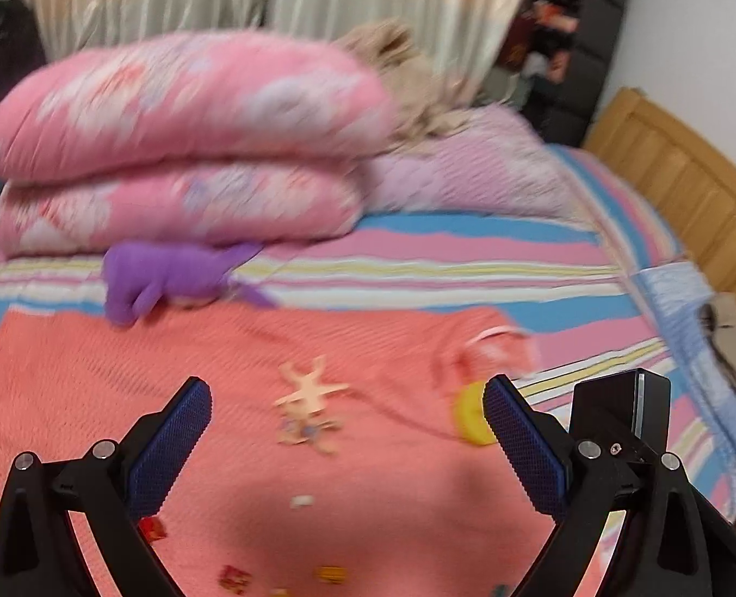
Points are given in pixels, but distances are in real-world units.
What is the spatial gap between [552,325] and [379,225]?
36.2 centimetres

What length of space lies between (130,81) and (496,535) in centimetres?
70.5

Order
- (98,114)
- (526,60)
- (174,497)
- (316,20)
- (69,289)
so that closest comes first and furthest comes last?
1. (174,497)
2. (98,114)
3. (69,289)
4. (316,20)
5. (526,60)

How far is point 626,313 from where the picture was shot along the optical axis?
610 mm

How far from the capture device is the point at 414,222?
63.1cm

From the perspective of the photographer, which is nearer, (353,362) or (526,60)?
(353,362)

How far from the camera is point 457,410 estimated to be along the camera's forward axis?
1.173ft

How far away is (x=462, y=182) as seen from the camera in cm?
63.9

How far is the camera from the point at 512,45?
1030 mm

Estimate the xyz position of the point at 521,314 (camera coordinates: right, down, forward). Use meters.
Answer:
(0.264, 0.028, 0.536)

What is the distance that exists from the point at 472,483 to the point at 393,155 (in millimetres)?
559

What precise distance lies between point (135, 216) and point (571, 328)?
738mm

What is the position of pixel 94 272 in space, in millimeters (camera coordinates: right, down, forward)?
(-435, -37, 406)

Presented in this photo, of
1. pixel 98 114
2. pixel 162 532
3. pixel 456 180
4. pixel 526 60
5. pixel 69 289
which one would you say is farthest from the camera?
pixel 526 60

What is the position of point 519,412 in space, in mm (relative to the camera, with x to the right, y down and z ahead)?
(44, 33, 87)

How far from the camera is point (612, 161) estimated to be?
102.7cm

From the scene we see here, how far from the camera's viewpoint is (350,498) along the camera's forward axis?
29.6 cm

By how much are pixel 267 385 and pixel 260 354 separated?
40 millimetres

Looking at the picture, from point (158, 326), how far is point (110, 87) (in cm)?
33.5

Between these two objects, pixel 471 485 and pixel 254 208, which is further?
pixel 254 208

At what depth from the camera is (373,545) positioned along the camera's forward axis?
26.4 centimetres

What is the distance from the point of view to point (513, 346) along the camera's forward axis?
463 mm

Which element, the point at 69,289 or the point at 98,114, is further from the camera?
the point at 69,289
